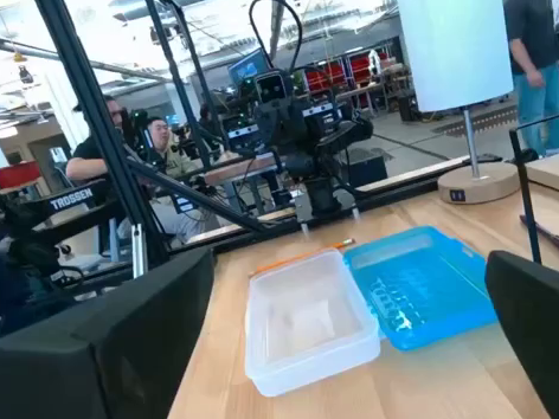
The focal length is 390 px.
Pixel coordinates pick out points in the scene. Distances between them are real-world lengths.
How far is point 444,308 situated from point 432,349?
0.054 meters

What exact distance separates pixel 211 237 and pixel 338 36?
4233mm

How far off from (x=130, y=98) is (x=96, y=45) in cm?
64.1

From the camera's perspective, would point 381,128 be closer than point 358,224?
No

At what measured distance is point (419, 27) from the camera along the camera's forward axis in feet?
1.979

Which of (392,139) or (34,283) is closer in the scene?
(34,283)

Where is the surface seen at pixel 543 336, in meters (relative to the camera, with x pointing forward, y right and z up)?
(0.081, 0.059, -0.029)

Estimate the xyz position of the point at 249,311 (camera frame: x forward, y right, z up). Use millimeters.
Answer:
(485, -36, -127)

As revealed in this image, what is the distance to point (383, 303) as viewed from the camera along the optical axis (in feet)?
1.413

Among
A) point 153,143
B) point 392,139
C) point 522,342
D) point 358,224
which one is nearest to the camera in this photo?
point 522,342

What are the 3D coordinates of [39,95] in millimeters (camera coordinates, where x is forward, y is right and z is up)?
(4079, -2404, 1154)

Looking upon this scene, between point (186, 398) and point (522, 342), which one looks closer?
point (522, 342)

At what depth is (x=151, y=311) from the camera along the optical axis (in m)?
0.080

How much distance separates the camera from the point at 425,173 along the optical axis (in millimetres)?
799

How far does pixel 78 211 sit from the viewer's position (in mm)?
847

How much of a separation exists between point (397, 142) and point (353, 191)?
3.851m

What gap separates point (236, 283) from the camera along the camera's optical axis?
2.079 ft

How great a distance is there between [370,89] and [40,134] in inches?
145.53

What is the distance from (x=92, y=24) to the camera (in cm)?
430.7

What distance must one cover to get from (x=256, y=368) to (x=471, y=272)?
0.816 feet

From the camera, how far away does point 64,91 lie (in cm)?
405.8

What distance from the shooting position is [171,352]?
0.088m

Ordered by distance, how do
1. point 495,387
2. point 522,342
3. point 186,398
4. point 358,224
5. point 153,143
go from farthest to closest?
1. point 153,143
2. point 358,224
3. point 186,398
4. point 495,387
5. point 522,342
